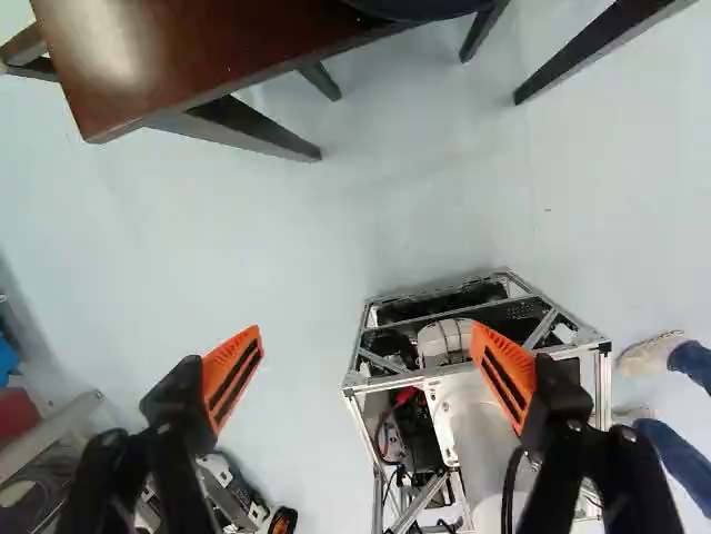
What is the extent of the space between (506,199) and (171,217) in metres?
1.203

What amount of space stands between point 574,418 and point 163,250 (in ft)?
4.328

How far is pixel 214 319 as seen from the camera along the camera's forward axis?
113.9 centimetres

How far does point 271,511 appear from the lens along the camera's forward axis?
154.0cm

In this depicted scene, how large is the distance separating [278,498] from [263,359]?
939 mm

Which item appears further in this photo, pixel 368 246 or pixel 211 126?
pixel 368 246

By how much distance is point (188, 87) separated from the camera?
237 millimetres

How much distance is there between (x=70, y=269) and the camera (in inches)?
45.42

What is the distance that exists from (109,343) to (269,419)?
86.8cm

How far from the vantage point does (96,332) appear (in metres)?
1.255

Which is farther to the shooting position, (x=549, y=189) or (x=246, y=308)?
(x=246, y=308)

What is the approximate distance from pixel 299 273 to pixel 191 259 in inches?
17.54

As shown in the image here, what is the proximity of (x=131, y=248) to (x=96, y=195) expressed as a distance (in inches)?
9.24

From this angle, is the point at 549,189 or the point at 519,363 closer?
the point at 519,363

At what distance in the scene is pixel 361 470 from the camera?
1.344m

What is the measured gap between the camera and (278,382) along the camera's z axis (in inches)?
47.79

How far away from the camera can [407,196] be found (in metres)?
0.883

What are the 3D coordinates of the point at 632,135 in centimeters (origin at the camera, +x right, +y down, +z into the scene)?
(79.4, -43.1, 76.2)

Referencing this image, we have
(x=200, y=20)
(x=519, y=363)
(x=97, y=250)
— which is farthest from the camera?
(x=97, y=250)

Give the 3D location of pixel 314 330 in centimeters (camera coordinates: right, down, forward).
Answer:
(-21.6, 21.4, 110.2)

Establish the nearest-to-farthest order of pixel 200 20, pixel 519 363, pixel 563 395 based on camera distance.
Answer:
pixel 563 395, pixel 519 363, pixel 200 20

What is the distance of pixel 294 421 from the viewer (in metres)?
1.279

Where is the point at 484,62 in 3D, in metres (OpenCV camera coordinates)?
(0.332, -0.610, 0.733)
